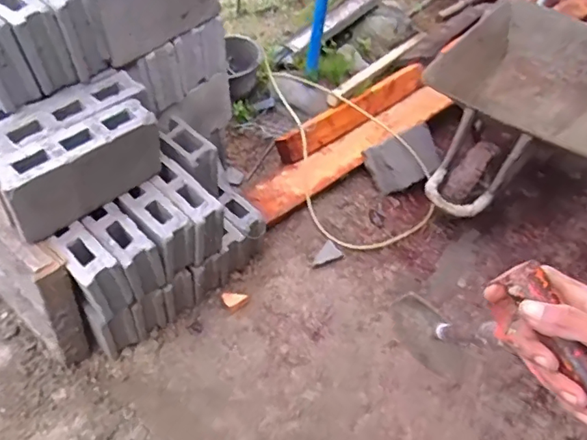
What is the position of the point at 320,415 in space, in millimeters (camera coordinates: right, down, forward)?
(73, 549, 1431)

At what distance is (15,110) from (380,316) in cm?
121.1

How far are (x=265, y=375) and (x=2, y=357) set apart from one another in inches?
29.52

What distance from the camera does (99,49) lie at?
127.7 cm

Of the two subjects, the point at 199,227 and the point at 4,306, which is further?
the point at 4,306

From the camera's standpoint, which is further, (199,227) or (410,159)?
(410,159)

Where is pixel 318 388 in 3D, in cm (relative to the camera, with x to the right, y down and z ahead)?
(7.3, 49.3, 149.7)

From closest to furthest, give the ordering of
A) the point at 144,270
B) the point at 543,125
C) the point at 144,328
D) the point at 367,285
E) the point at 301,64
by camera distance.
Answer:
the point at 144,270
the point at 144,328
the point at 367,285
the point at 543,125
the point at 301,64

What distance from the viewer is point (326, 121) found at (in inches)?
78.41

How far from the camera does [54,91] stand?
1.25 metres

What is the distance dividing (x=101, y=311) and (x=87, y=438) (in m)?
0.33

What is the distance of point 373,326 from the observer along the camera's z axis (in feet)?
5.42

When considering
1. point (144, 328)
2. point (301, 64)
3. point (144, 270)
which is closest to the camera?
point (144, 270)

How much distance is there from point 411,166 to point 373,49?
0.80 meters

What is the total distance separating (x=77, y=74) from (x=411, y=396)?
1.29 meters

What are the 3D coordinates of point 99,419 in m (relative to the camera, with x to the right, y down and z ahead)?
(-0.519, 0.533, 1.329)

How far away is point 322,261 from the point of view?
175.5 centimetres

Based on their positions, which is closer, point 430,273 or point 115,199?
point 115,199

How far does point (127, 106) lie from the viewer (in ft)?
4.10

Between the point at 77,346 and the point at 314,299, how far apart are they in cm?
73.8

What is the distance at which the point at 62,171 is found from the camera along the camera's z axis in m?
1.23

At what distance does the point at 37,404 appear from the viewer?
1350mm

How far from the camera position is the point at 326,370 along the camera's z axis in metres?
1.54
